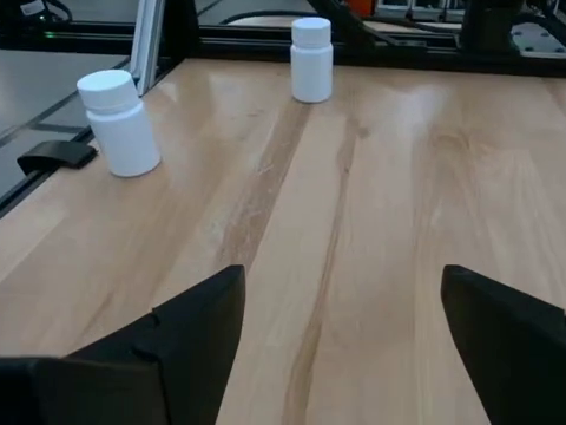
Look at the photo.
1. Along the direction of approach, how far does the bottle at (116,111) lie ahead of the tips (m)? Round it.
0.18 m
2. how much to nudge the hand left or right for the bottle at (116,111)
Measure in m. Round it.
Left by 0.14 m
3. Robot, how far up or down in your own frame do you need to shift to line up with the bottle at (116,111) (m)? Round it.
Up by 0.03 m
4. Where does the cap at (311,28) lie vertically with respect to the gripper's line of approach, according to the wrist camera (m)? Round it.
Up by 0.09 m
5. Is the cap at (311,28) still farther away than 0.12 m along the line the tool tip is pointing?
Yes
